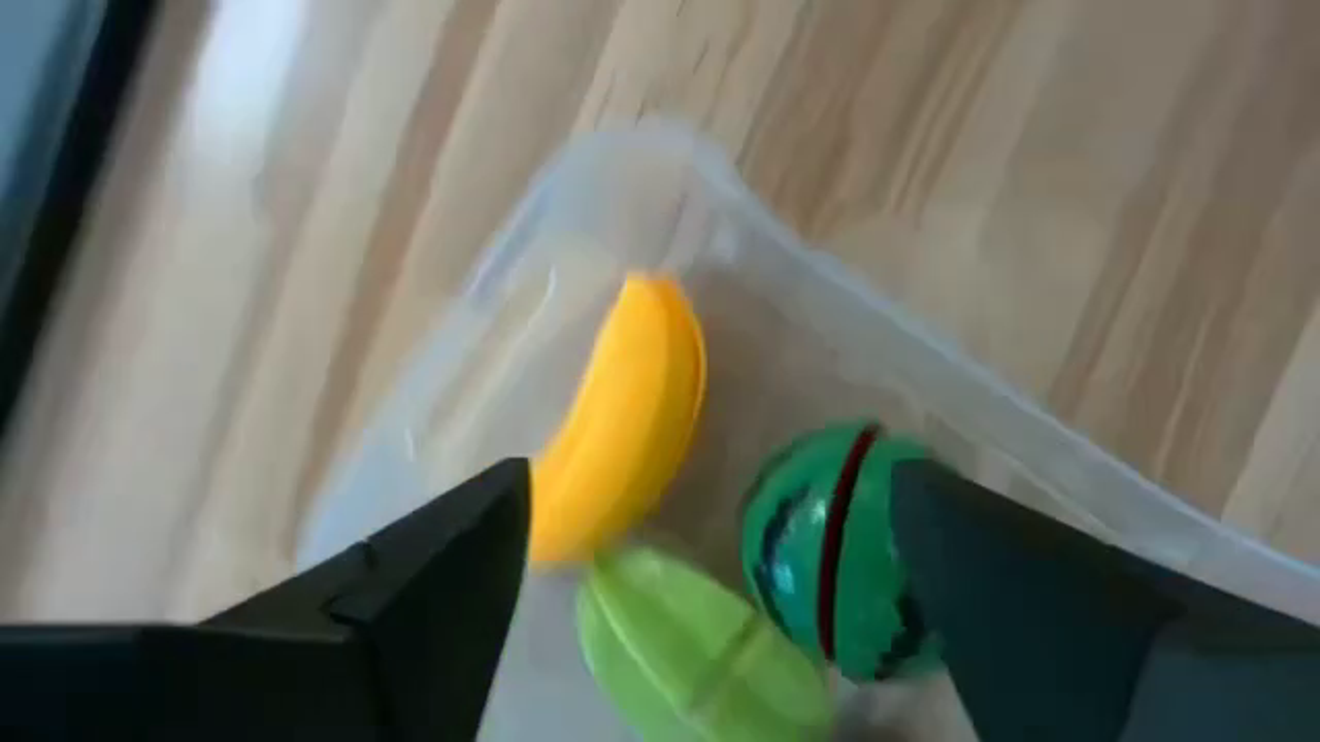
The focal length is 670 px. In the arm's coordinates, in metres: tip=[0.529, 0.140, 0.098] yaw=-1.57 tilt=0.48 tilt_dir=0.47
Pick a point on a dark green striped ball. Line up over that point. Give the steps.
Dark green striped ball: at (838, 555)
Where the gripper would land: (762, 469)
Gap right in the picture ~ 0.019 m
Gap up in the picture ~ -0.018 m
Picture right, in the arm's axes = (cos(yaw), sin(yaw)) = (cos(-1.57), sin(-1.57)) = (0.001, -1.000)
Picture up, in the arm's axes = (-sin(yaw), cos(yaw)) = (1.000, 0.001)
Move = gap right * picture right + gap up * picture up = 0.019 * (0.001, -1.000) + (-0.018) * (1.000, 0.001) = (-0.018, -0.019) m
Goal = tip + move = (0.529, 0.140) + (-0.018, -0.019) = (0.511, 0.121) m
Length of the move = sqrt((-0.018)**2 + (-0.019)**2) = 0.026 m
Already lined up (within 0.02 m)? 0.026 >= 0.02, so no
